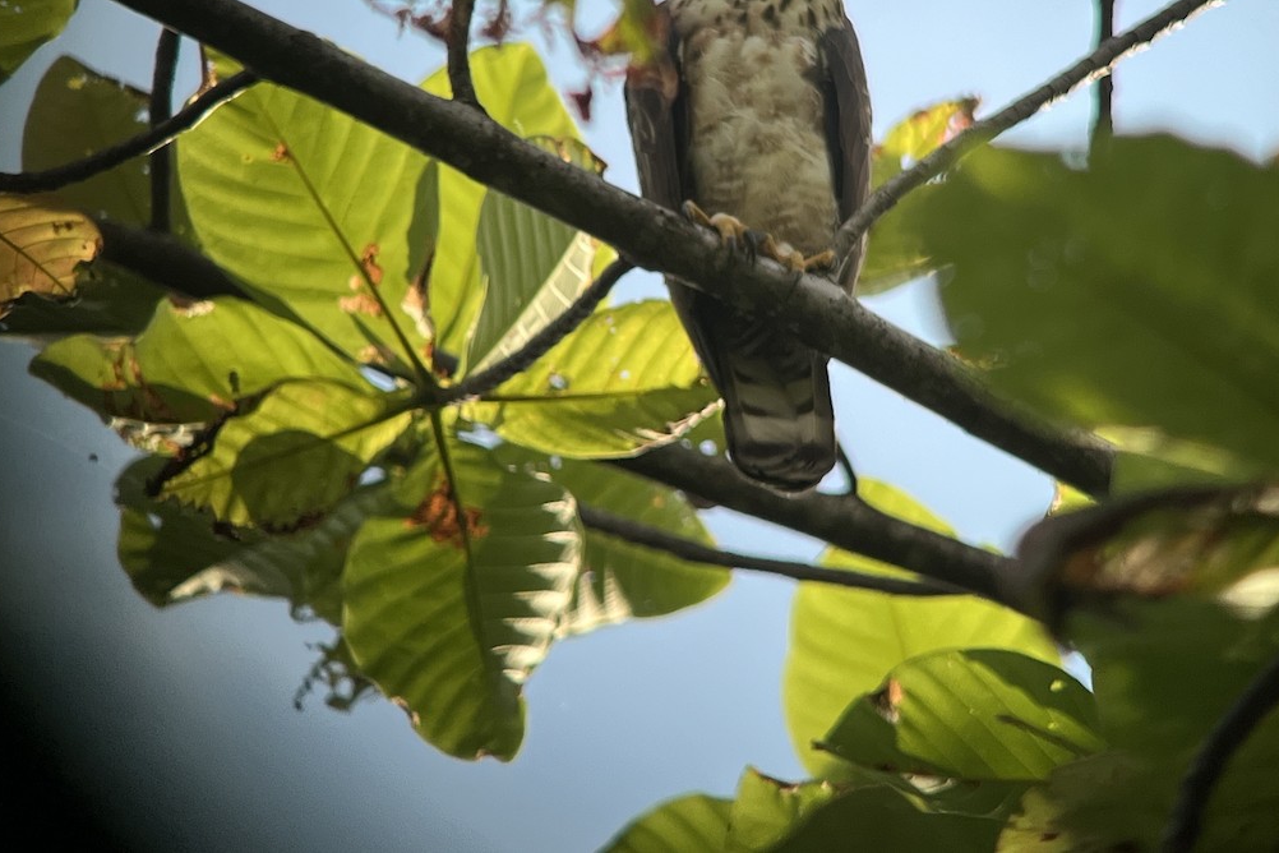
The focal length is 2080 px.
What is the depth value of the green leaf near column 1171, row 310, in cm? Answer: 111.1
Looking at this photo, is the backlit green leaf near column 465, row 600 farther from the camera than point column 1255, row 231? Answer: Yes
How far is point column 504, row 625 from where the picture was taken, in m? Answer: 1.745
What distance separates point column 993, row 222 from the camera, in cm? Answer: 110.5
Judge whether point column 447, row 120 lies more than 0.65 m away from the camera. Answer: Yes
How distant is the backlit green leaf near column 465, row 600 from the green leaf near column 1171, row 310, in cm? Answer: 81.7
